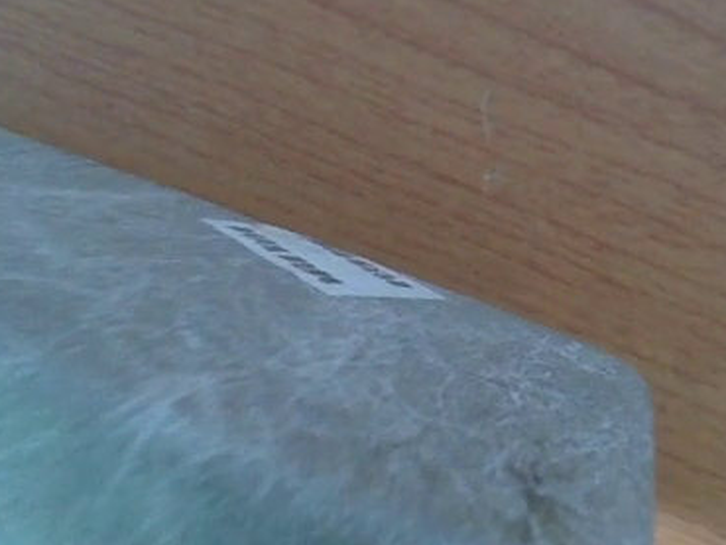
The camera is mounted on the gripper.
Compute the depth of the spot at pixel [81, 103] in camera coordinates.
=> 0.147 m
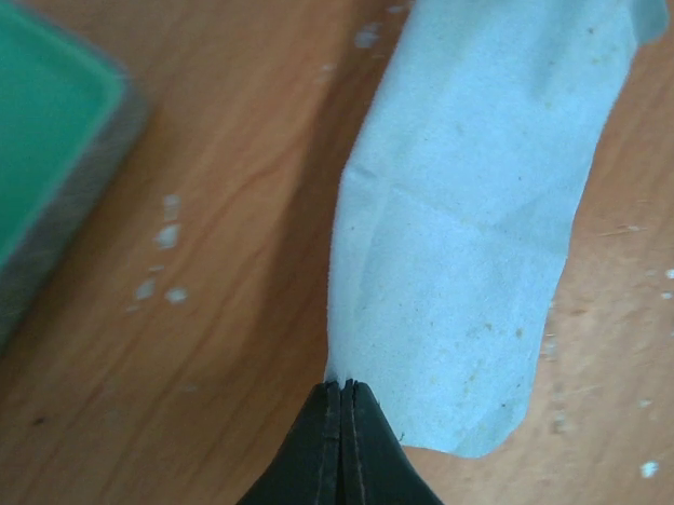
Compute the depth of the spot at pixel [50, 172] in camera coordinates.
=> 0.117 m
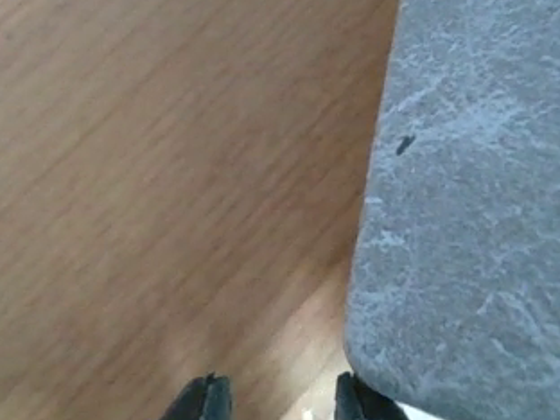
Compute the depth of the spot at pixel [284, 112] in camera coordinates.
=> 0.112 m
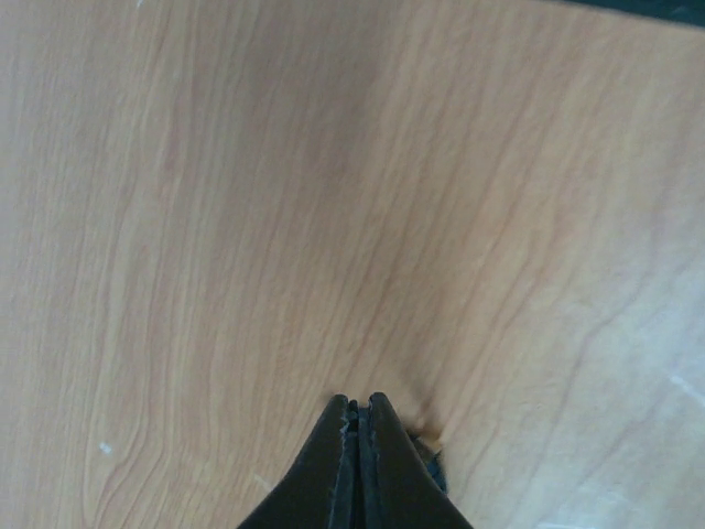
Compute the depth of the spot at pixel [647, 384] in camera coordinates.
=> 0.135 m
